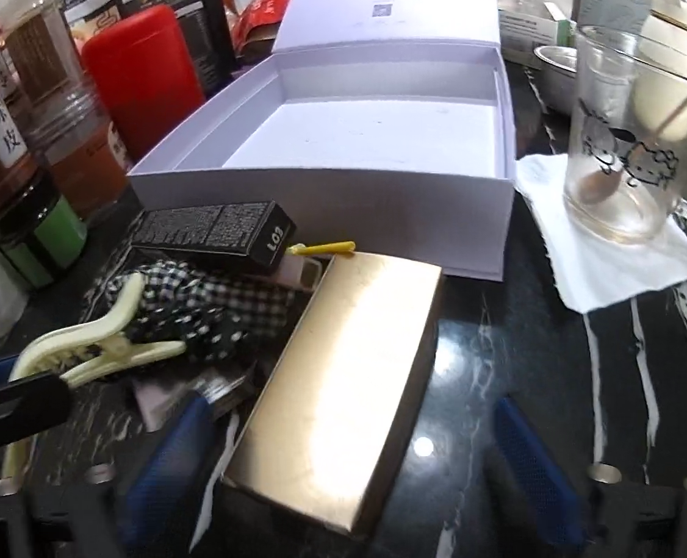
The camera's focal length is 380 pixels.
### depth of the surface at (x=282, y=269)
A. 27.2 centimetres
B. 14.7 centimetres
B

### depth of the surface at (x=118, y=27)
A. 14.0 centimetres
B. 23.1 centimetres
B

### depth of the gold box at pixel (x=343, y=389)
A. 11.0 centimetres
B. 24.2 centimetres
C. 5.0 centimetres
A

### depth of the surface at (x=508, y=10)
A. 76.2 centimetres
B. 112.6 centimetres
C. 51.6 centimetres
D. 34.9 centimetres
D

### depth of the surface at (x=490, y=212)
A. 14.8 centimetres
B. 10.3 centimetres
A

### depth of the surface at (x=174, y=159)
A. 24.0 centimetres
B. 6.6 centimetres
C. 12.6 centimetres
A

